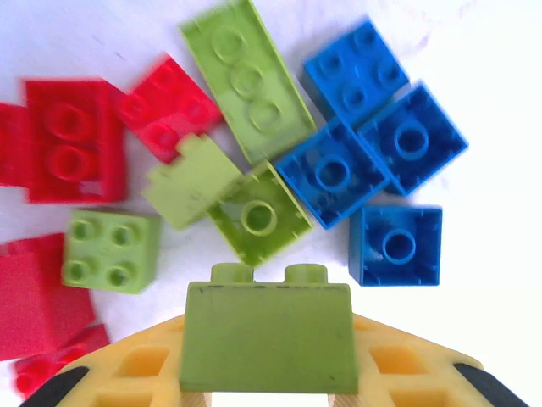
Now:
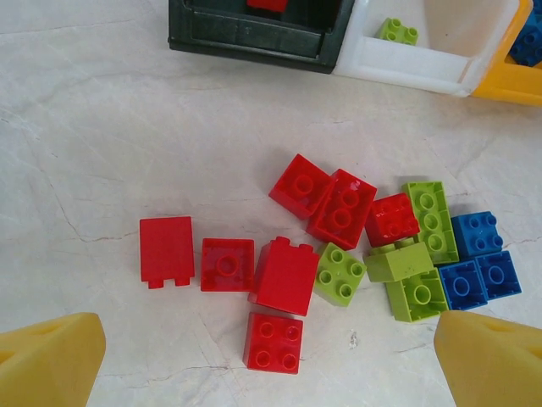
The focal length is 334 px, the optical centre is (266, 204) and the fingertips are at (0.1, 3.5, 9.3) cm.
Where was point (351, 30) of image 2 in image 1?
out of view
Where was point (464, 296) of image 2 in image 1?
[341, 188]
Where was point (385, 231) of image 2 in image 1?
[151, 144]
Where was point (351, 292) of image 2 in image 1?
[125, 276]
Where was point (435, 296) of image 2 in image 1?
[288, 209]
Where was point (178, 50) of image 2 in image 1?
out of view
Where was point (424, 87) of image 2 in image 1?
out of view
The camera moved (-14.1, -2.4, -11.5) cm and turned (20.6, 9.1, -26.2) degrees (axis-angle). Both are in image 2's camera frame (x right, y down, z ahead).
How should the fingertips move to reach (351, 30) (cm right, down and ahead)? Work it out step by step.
Match in image 1: out of view, so can't triangulate
Estimated depth ≈ 23.0 cm
Right of the camera = (x − centre x) × depth ÷ focal length = (351 − 266) × 23.0 ÷ 334 = 5.9 cm
Down from the camera = (y − centre y) × depth ÷ focal length = (30 − 204) × 23.0 ÷ 334 = -12.0 cm
From the fingertips = (right, down, depth) − fingertips = (5.9, -12.0, 23.0) − (0.1, 3.5, 9.3) = (5.8, -15.5, 13.7) cm
Would closing now pinch that exact spot? no
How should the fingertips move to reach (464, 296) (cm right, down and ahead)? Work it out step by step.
Match in image 1: (341, 188)
Lens distortion: small
Without the rotation = (341, 188) rotated by (-20.6, -9.1, 26.2) degrees = (262, 331)
Parallax in x = 262 − 464 = -202 px
Pixels from centre = 262 − 266 = -4 px
Depth = (focal length × move right − pixels from centre × move ahead) ÷ parallax = (334 × (-14.1) − (-4) × (-11.5)) ÷ (-202) = (-4709.4 − 46) ÷ (-202) = -4755.4 ÷ (-202) = 23.5 cm
Right of the camera ≈ 14.1 cm
Down from the camera ≈ 6.6 cm
From the fingertips = (right, down, depth) − fingertips = (14.1, 6.6, 23.5) − (0.1, 3.5, 9.3) = (14.0, 3.1, 14.2) cm
Would closing now pinch that exact spot? no
